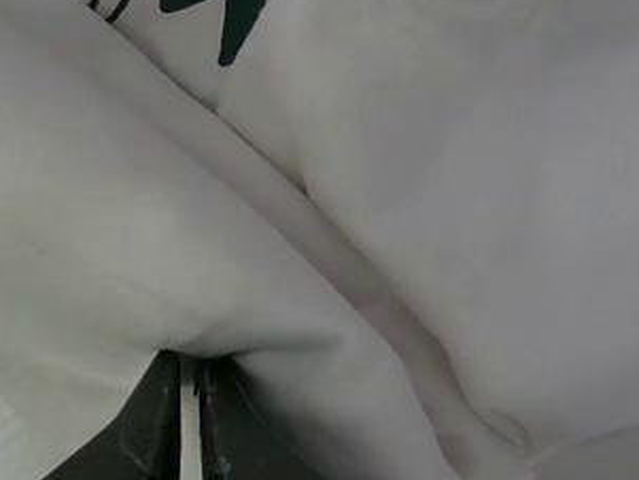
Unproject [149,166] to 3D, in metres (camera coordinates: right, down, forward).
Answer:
(-0.029, -0.012, 0.138)

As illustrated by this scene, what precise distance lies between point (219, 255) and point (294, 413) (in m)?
0.028

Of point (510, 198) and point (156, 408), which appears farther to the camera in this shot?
point (510, 198)

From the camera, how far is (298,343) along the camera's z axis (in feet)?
0.436

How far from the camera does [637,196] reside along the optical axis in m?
0.142

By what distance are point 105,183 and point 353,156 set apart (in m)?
0.045

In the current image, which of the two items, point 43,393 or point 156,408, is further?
point 43,393

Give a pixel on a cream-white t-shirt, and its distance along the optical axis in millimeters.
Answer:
(584, 175), 144 millimeters

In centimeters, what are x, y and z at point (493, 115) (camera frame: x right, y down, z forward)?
(2.9, -2.1, 14.8)

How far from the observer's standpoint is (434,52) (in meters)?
0.150

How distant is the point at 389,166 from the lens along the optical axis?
150 mm

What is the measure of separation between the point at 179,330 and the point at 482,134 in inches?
2.43

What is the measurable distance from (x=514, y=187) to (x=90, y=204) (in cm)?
7.1

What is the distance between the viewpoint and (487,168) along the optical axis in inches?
5.81

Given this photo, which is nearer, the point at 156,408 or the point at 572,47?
the point at 156,408

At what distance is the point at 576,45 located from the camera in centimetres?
14.6

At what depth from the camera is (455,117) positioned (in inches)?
5.88

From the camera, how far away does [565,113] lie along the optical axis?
145 mm
